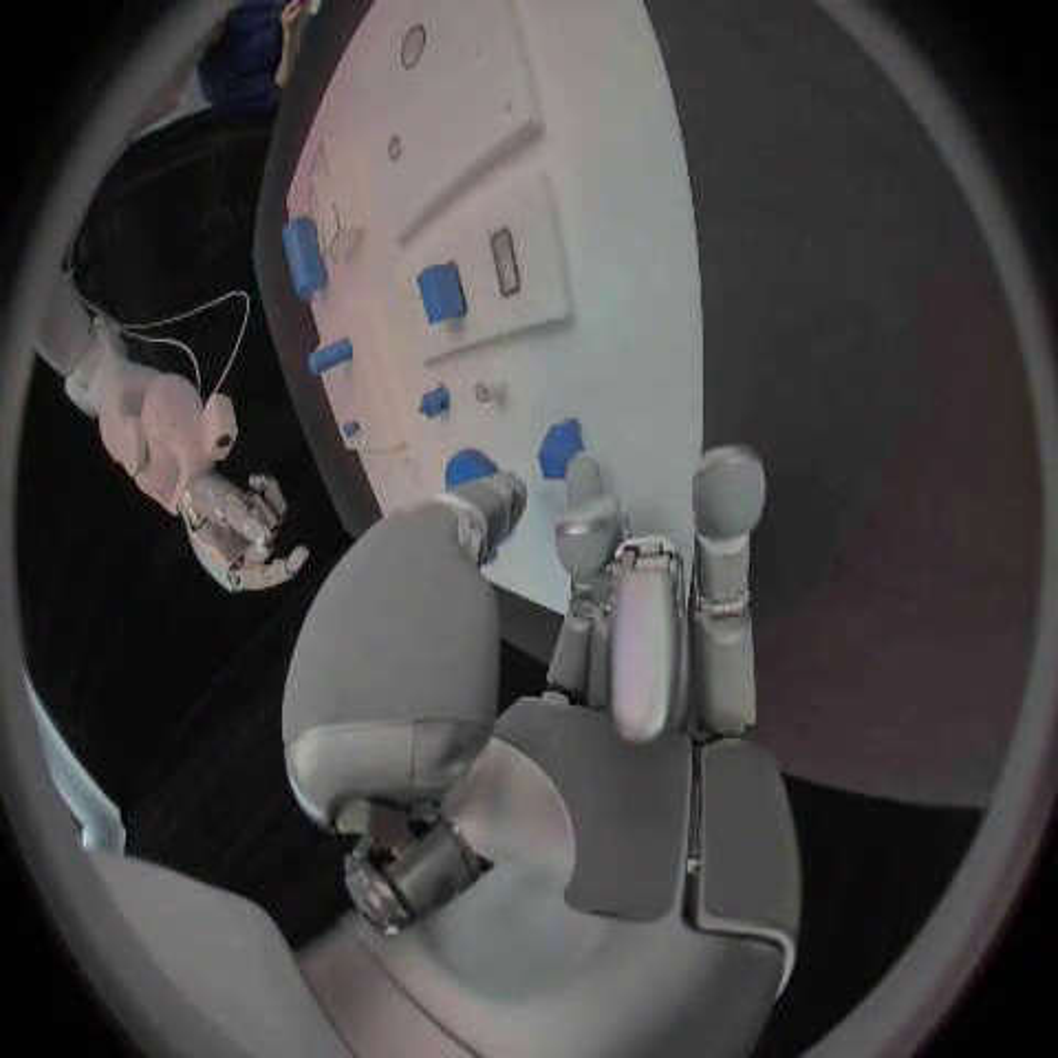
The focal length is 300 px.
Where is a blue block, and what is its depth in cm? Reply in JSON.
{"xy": [439, 285], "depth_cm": 12.4}
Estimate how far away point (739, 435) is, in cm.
10.2
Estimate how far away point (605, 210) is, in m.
0.086
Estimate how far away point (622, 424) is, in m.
0.129
